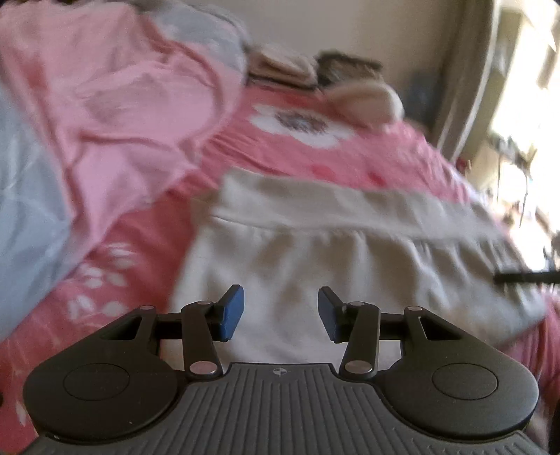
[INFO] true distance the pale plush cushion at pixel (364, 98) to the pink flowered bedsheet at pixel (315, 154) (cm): 27.5
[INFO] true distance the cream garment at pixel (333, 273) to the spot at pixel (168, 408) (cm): 19.0
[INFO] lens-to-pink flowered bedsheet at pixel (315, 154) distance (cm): 45.8
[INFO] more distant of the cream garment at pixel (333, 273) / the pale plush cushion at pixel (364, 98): pale plush cushion
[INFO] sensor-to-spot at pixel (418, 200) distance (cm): 30.7
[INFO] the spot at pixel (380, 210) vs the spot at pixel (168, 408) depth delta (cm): 24.4
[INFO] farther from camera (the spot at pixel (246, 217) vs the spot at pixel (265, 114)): spot at pixel (265, 114)
